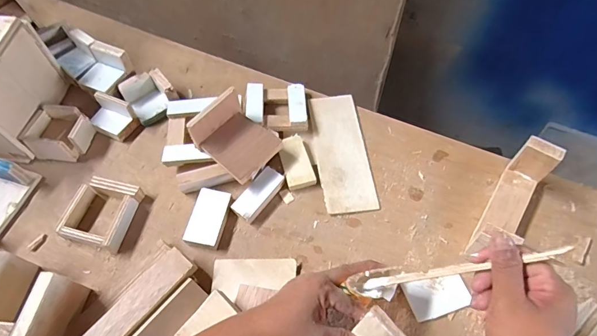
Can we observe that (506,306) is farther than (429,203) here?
No

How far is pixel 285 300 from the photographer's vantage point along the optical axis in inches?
14.67

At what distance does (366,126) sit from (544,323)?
0.355 meters

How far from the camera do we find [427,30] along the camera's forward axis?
794 millimetres

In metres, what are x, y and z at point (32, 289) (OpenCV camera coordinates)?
(-0.282, 0.129, 0.395)

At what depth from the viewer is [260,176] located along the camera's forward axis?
522mm

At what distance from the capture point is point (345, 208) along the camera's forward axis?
50.9cm

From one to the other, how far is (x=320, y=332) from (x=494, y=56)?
26.74 inches

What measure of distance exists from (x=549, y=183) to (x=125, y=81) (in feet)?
2.057

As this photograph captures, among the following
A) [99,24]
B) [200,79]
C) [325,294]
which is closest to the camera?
[325,294]

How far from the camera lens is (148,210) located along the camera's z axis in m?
0.528

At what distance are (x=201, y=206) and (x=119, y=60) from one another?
0.269 m

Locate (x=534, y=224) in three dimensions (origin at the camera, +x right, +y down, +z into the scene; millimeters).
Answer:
(301, 72, 491)

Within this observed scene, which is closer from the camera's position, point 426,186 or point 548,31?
point 426,186

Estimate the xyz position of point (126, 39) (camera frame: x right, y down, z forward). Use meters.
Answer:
(-0.320, -0.238, 0.706)

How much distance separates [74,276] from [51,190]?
14.4cm

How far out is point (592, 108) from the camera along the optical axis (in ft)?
2.461

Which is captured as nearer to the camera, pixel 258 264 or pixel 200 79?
pixel 258 264

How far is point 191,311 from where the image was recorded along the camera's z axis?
0.421 m

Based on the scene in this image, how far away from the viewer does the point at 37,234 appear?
0.505 meters

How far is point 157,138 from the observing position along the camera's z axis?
0.581 m

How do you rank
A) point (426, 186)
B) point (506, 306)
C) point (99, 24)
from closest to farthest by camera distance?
point (506, 306), point (426, 186), point (99, 24)

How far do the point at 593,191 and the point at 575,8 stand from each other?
35.2 centimetres
